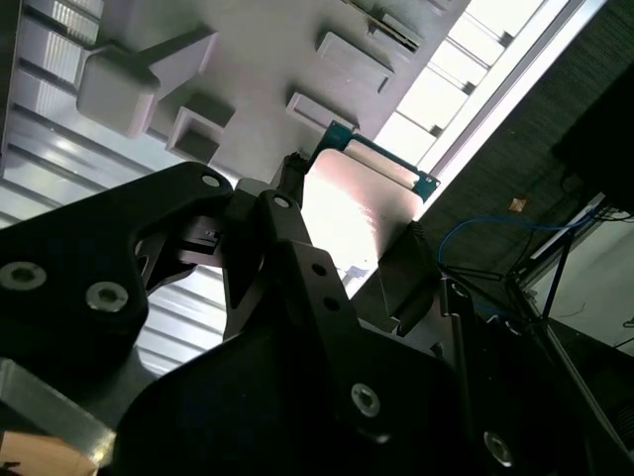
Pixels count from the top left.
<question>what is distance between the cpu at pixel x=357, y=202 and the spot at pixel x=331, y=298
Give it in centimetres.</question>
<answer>About 7.1 centimetres, straight-line.</answer>
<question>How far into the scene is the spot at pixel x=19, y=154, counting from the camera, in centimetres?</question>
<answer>The camera is 33.8 centimetres from the spot at pixel x=19, y=154.</answer>
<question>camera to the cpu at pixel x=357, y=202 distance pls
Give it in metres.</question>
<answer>0.149 metres or so.</answer>
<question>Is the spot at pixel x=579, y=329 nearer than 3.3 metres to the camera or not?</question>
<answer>yep</answer>
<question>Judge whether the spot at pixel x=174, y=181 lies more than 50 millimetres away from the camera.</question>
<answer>yep</answer>
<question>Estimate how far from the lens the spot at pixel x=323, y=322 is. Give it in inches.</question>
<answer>Depth: 3.0 inches.</answer>
